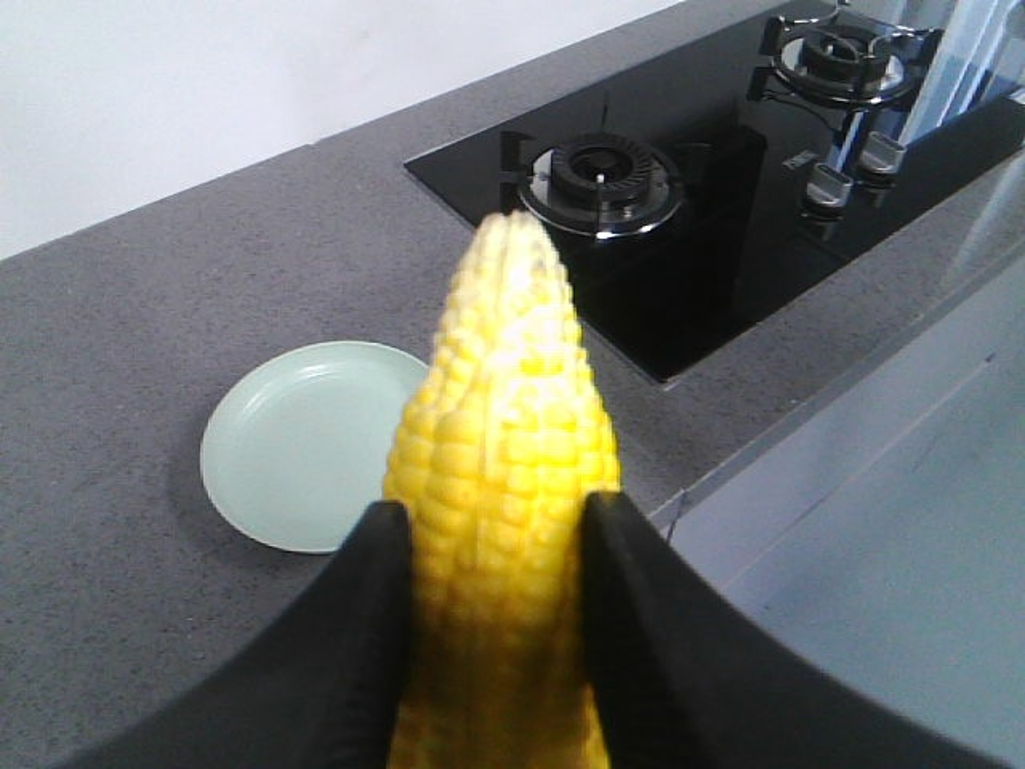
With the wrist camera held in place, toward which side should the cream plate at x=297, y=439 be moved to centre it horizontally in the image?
Right
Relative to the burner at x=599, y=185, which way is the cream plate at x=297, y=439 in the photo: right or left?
Left
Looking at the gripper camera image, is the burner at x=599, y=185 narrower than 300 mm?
Yes
